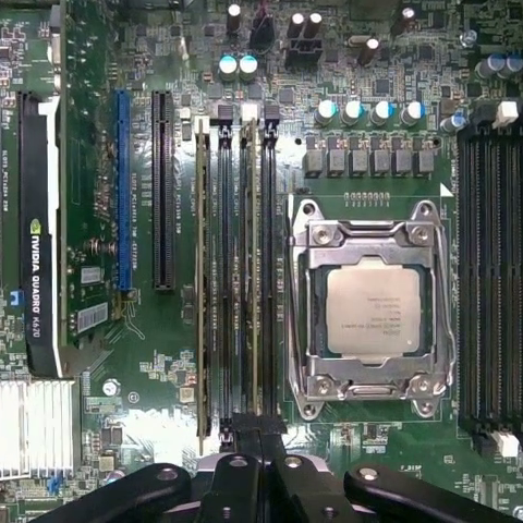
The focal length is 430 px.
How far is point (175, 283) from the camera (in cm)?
20.2
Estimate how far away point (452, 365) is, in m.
0.20
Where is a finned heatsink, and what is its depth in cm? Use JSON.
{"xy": [24, 428], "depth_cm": 19.1}
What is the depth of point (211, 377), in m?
0.20
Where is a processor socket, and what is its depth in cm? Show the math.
Location: (373, 309)
Opposite edges: (288, 308), (449, 308)
Size in the image = 449 − 288 = 161 px
Real size ≈ 7.6 cm
Distance = focal length × real size / size in the image = 430 × 7.6 / 161 = 20.3 cm
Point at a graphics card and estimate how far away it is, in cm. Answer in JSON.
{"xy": [40, 218], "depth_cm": 13.2}
